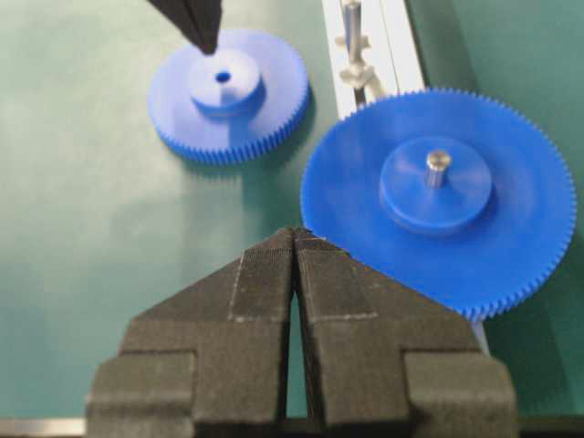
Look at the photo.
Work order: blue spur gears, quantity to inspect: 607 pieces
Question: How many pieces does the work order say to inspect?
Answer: The work order says to inspect 607 pieces.

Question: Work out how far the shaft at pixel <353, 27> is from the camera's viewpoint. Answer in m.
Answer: About 0.388 meters

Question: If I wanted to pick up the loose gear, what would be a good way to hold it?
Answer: Grip it by the raised round hub in the middle, keeping clear of the teeth.

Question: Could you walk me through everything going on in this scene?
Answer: Two blue toothed gears are on view above a green surface, the larger one seated on a metal shaft and the smaller one lying off to the side with its center hole empty. A pale metal rail with another upright metal pin runs beneath the larger gear. Dark gripper fingers reach in from the bottom edge, and a blurry dark object pokes in at the top.

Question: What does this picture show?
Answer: It shows a close view of a gripper near two blue gears, one mounted on a metal shaft and one lying loose on a green surface.

